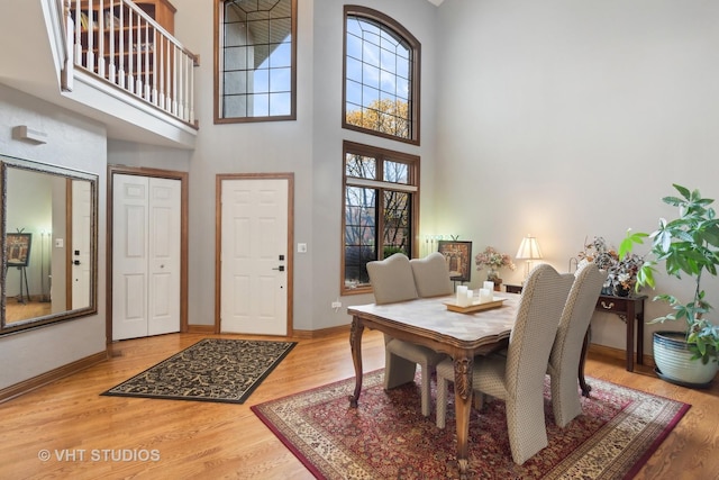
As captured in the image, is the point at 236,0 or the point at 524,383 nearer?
the point at 524,383

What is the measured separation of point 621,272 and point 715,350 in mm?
894

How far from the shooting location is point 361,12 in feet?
16.3

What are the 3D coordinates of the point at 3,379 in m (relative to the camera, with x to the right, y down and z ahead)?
(-2.70, 1.06, 2.71)

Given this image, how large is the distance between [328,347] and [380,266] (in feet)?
5.36

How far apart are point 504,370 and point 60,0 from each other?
3818 millimetres

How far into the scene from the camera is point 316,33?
4.45 meters

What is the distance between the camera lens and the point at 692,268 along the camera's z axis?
287 cm

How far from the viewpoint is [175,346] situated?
13.2ft

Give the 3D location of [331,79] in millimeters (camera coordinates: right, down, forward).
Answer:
(-356, -2077, 4621)

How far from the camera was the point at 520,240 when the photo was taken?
4.63 m

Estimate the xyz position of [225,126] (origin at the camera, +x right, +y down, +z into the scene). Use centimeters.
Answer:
(-172, -146, 459)

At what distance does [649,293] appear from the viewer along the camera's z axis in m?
3.62

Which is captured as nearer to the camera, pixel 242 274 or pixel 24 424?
pixel 24 424

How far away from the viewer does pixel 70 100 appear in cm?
297

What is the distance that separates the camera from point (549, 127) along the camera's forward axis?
4.34 metres

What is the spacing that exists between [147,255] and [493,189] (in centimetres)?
457

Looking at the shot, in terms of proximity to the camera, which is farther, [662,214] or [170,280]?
[170,280]

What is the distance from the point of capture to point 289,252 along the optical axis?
4.47m

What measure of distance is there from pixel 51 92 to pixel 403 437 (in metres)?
3.68

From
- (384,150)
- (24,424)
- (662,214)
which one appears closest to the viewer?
(24,424)

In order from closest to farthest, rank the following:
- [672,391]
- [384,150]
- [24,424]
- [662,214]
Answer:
[24,424] < [672,391] < [662,214] < [384,150]

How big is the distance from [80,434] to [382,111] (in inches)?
193
